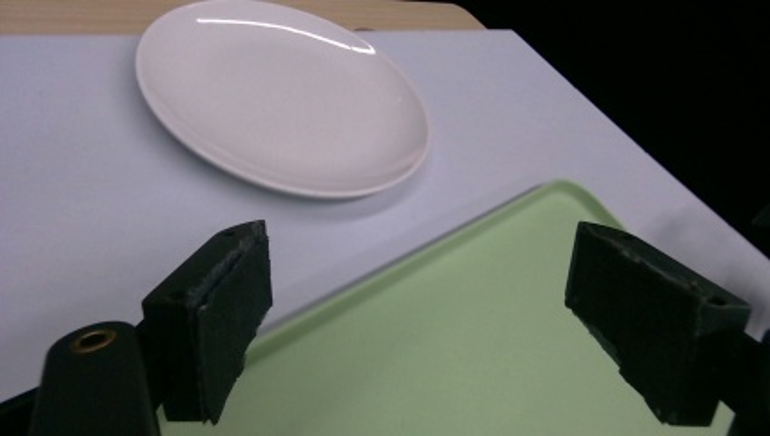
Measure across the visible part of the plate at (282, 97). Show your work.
Actual size ≈ 19.9 cm
Edge pixels: (136, 50), (425, 146)
Size in pixels = √((425 − 136)² + (146 − 50)²) = 305 px
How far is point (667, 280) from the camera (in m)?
0.07
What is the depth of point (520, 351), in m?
0.24
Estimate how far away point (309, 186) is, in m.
0.24
